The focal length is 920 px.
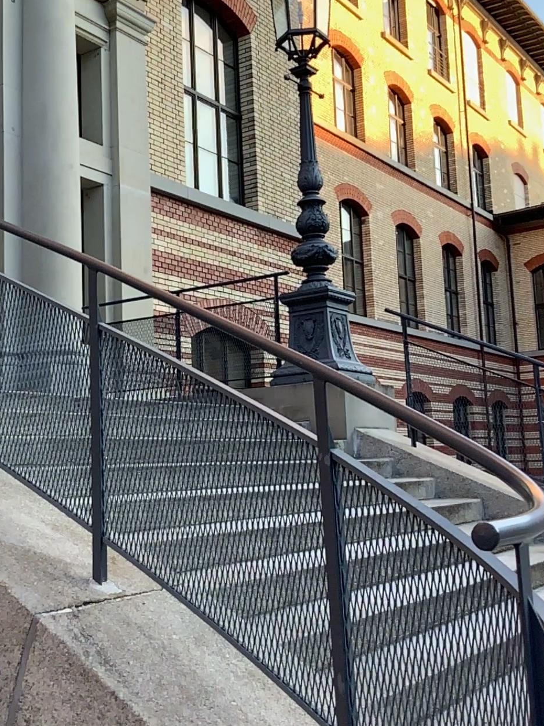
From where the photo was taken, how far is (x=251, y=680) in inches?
94.9

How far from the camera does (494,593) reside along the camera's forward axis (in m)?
1.71

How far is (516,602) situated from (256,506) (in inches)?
44.3

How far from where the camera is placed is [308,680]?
2.21 metres

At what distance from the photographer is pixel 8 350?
3150 millimetres

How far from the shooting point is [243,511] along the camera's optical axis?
7.86 feet

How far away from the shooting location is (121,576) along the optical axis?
9.20 feet

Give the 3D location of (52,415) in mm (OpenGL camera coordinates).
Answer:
(-715, -171, -2988)

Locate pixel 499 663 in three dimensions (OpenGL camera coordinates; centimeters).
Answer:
(40, -53, -167)

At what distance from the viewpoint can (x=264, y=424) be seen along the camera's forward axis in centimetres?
235

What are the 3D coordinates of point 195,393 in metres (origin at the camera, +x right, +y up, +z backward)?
(-0.21, -0.09, -2.55)

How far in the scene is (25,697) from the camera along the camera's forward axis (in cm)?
251

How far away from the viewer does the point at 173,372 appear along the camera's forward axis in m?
2.62
